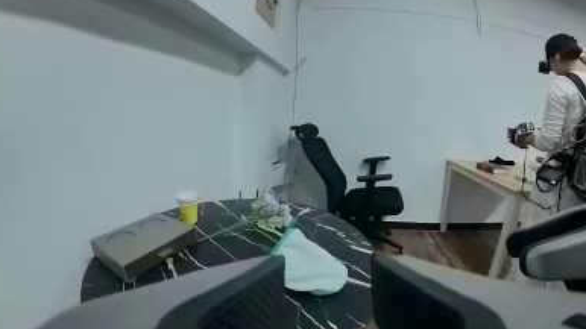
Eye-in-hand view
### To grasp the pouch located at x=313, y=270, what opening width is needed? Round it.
It measures about 4in.

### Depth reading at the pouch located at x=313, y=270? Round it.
Looks like 18in.

